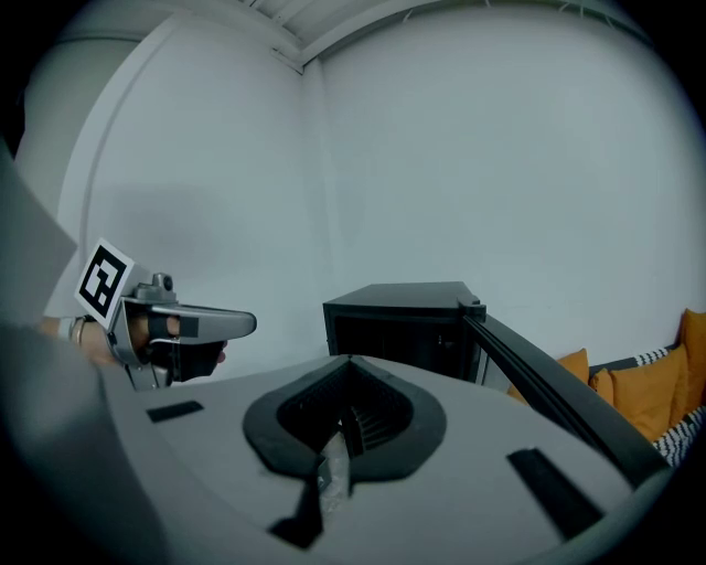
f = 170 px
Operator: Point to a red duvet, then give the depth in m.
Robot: I can't spot any red duvet.
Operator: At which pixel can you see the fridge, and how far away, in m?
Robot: (402, 320), 0.36 meters
